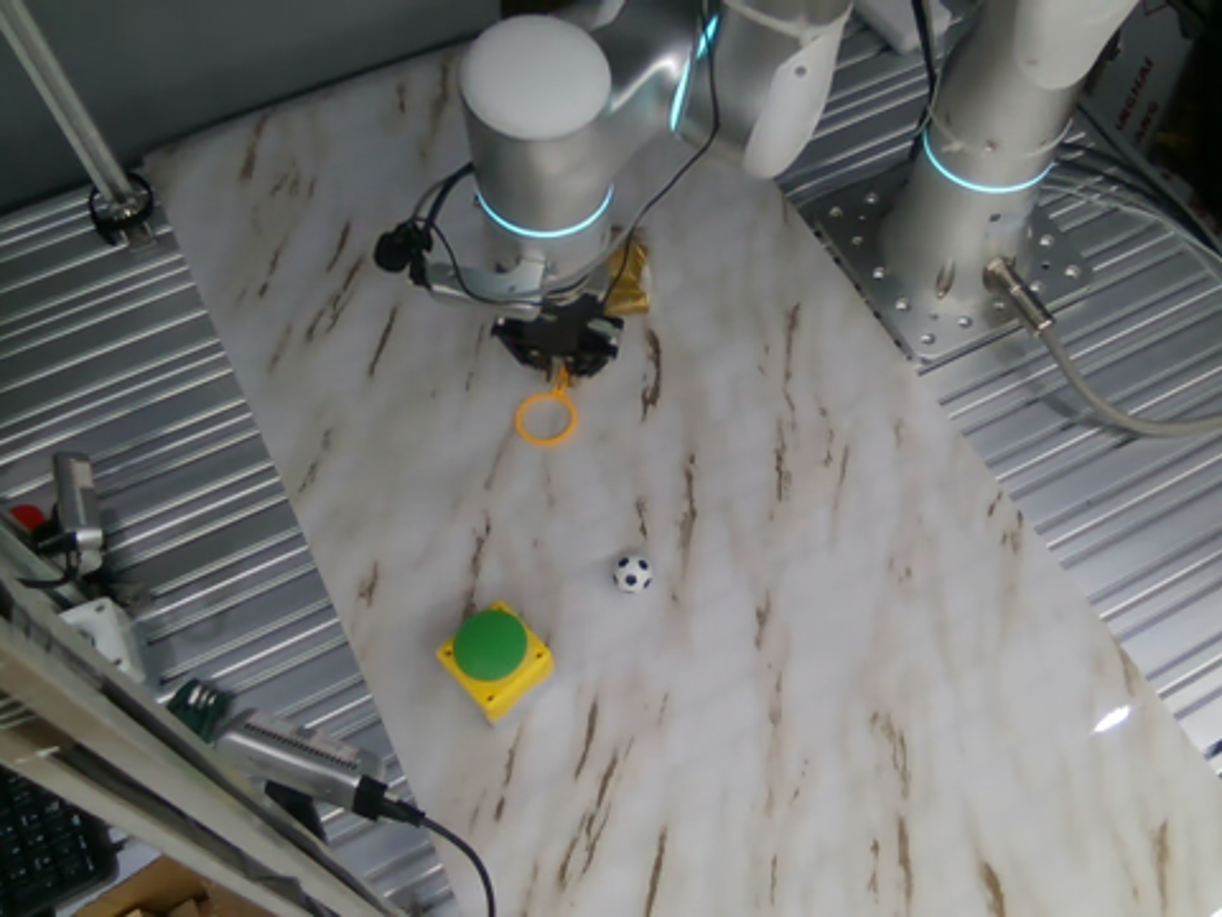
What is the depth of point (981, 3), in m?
0.95
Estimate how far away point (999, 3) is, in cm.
92.2
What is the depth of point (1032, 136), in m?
1.03
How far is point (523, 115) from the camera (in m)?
0.73
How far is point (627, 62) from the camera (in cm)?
76.6
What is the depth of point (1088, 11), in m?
0.91
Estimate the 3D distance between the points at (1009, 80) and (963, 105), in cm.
5.7
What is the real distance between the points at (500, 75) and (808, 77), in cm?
20.8
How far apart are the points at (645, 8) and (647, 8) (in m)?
0.002
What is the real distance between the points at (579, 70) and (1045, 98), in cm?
46.2
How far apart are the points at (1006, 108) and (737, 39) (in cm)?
32.8
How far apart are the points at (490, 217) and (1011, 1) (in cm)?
43.4
